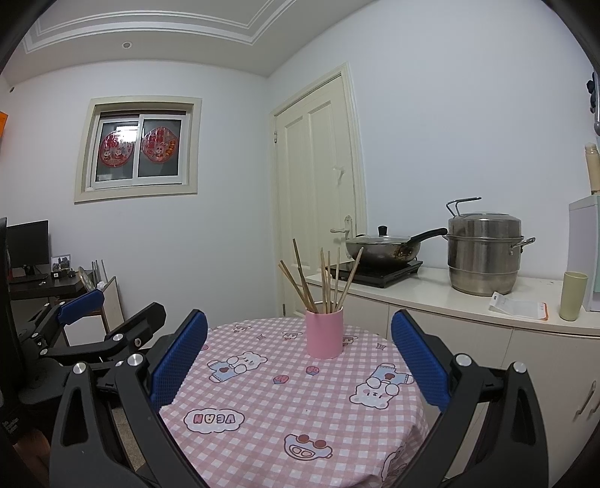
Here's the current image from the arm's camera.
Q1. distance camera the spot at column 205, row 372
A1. About 0.390 metres from the camera.

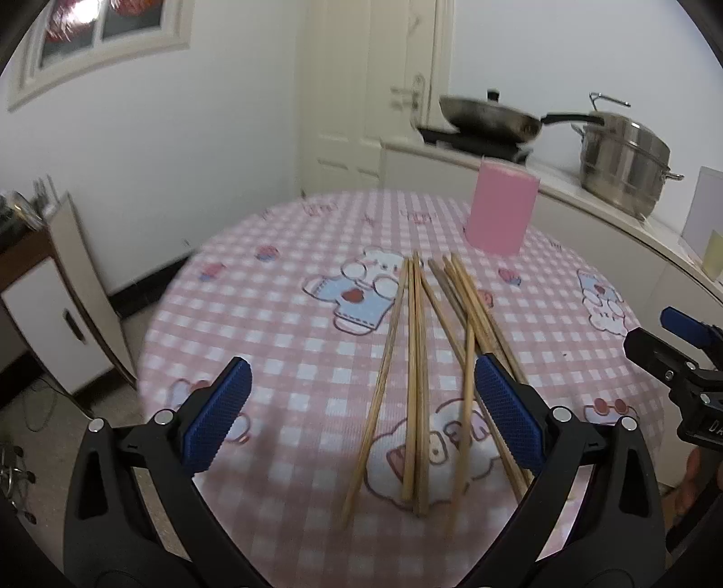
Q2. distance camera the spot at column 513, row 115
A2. About 0.530 metres from the camera.

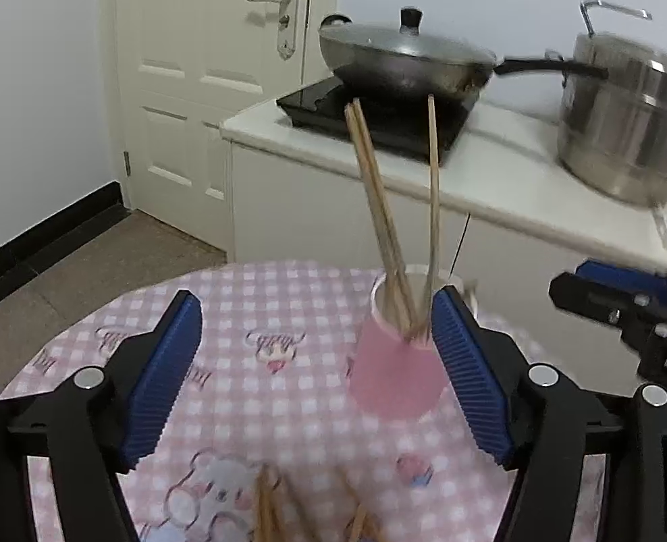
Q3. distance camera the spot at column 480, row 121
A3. About 0.748 metres from the camera.

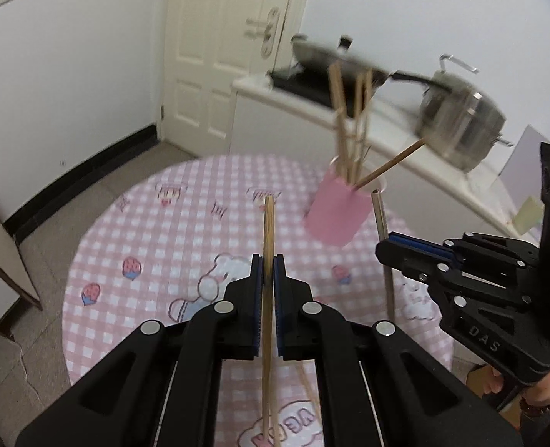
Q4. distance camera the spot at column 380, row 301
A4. About 0.292 metres from the camera.

